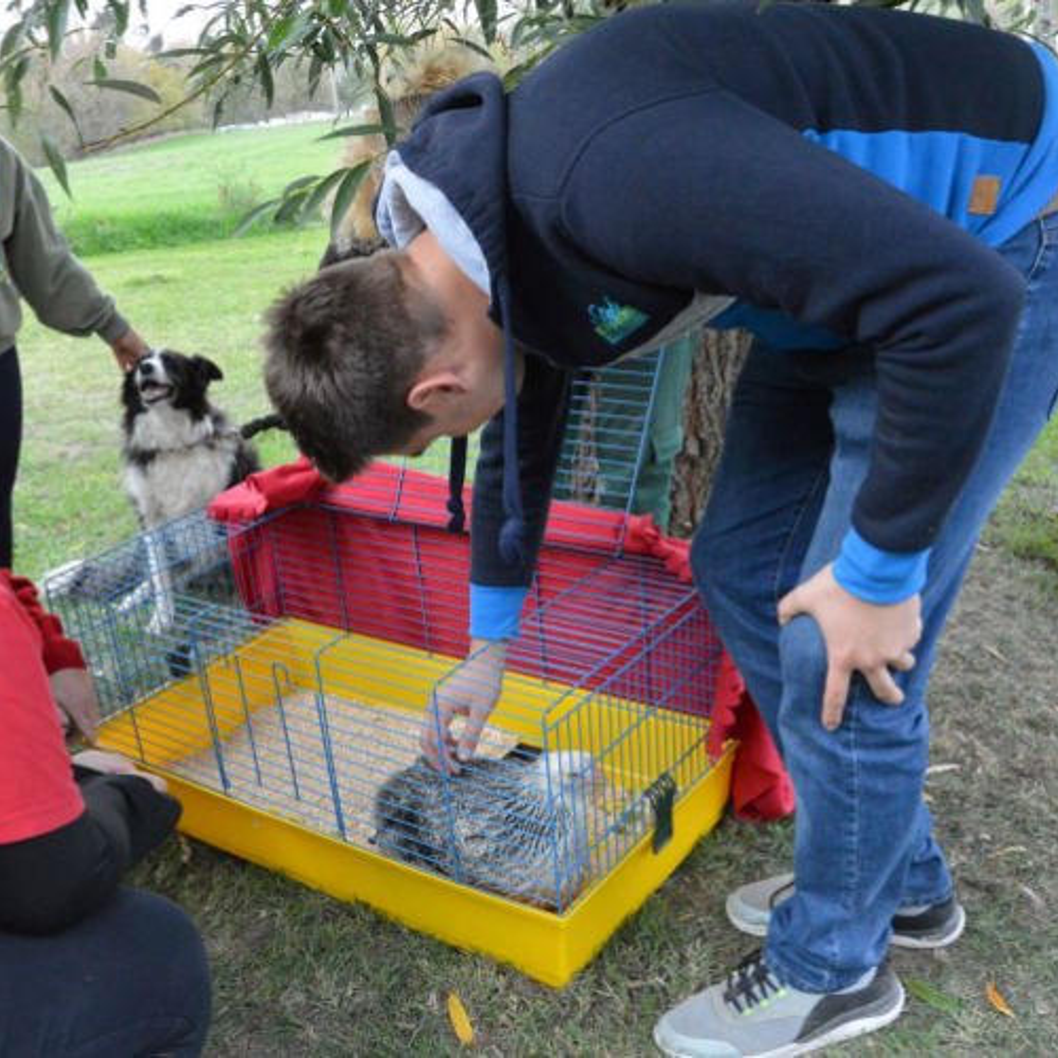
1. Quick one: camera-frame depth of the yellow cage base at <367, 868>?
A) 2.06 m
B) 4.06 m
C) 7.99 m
A) 2.06 m
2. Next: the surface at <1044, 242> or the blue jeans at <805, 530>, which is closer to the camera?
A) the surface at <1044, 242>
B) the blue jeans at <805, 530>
A) the surface at <1044, 242>
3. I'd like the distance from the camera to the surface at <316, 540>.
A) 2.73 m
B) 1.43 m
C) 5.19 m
A) 2.73 m
